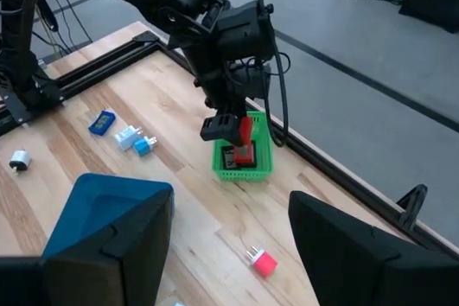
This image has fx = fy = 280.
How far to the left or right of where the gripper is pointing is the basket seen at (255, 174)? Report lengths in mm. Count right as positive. 84
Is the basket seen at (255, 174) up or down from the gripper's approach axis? down
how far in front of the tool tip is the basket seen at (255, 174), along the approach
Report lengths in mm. 385
